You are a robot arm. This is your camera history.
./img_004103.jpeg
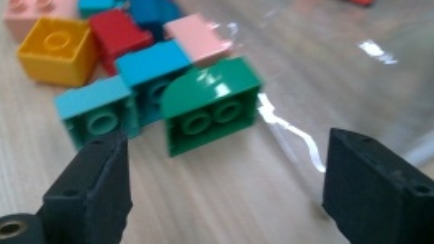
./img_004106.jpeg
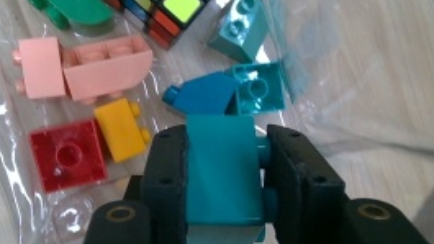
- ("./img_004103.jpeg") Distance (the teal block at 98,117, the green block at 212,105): 51 millimetres
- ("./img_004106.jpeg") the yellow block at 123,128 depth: 194 millimetres
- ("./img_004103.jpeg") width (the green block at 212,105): 46 millimetres
